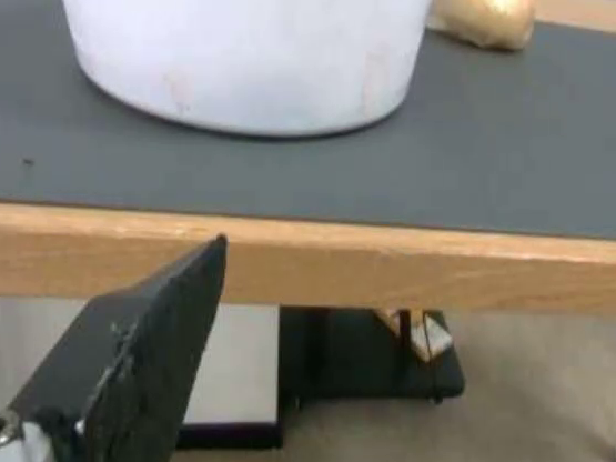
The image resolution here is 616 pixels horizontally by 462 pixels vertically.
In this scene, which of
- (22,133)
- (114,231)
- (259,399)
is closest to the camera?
(114,231)

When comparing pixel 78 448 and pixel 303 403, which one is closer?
pixel 78 448

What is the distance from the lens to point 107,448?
0.088 meters

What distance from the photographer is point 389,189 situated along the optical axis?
259 mm

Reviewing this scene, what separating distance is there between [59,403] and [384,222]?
0.561ft

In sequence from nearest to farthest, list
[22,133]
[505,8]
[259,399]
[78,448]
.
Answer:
1. [78,448]
2. [22,133]
3. [505,8]
4. [259,399]

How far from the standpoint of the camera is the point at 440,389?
1234 millimetres

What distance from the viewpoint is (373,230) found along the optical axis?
0.236m

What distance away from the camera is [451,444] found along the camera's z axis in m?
1.170

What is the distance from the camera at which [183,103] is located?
0.273 meters

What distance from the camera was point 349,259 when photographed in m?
0.233

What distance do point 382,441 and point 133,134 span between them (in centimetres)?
101.1

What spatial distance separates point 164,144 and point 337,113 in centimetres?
8.6

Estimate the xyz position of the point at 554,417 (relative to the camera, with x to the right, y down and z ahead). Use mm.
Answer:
(614, 346, 1242)

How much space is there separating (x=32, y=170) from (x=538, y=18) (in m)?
0.562

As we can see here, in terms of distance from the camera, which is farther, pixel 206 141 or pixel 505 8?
pixel 505 8

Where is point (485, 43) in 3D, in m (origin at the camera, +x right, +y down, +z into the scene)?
(0.153, -0.120, 0.446)

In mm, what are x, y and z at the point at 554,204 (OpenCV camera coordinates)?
(128, -11, 262)

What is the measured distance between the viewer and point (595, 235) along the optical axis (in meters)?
0.245

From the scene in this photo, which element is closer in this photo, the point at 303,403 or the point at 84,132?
the point at 84,132

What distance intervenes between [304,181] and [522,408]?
1191 mm

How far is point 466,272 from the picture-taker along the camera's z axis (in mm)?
236
